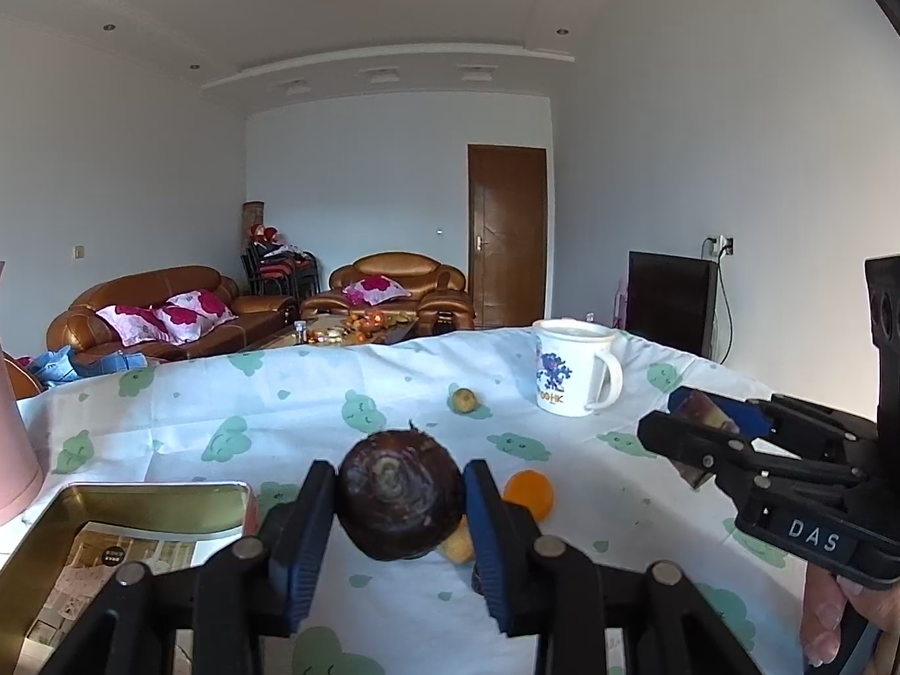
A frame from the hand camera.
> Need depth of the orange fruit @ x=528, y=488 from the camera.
Maybe 10.0 inches.
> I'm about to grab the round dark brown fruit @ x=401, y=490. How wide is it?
Looks like 1.5 inches.
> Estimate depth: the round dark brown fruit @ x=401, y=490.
The camera is 4.3 inches from the round dark brown fruit @ x=401, y=490.
